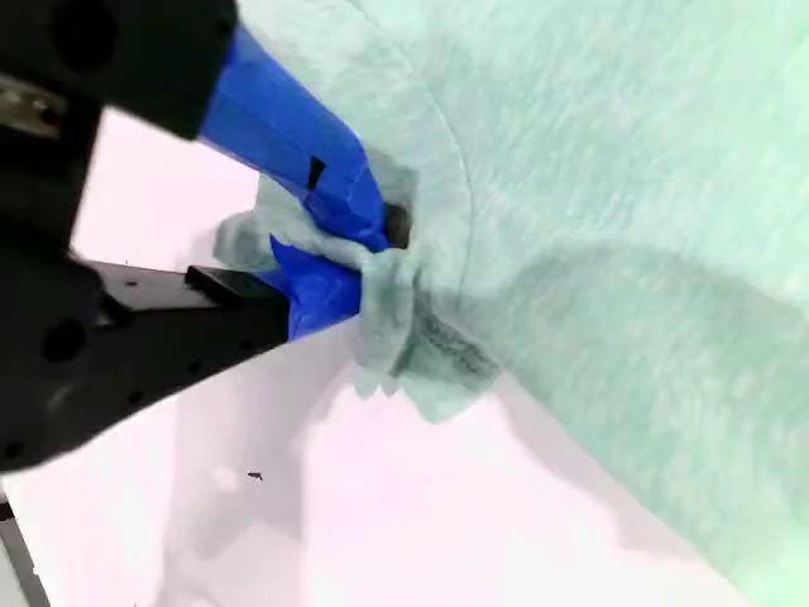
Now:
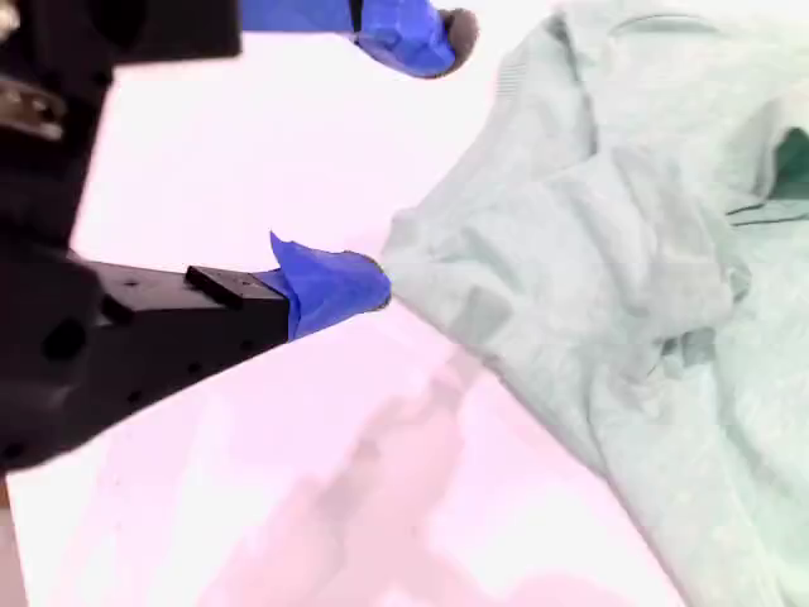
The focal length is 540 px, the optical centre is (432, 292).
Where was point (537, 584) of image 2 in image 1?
[545, 474]
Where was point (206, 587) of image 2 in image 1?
[153, 449]
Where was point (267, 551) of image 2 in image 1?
[206, 414]
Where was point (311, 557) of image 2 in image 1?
[255, 422]
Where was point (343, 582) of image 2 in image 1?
[295, 453]
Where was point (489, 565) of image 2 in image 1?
[476, 445]
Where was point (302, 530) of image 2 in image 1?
[240, 392]
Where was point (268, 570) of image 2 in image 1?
[212, 435]
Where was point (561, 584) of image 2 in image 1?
[581, 477]
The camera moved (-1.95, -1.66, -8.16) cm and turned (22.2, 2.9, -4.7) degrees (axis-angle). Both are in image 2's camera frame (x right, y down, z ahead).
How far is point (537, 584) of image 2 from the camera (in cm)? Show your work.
Same point in image 1: (545, 474)
Lens distortion: too large to triangulate
Depth by eye ≈ 17.2 cm
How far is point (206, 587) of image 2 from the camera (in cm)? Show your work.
Same point in image 1: (153, 449)
Lens distortion: too large to triangulate
Depth by eye ≈ 23.7 cm
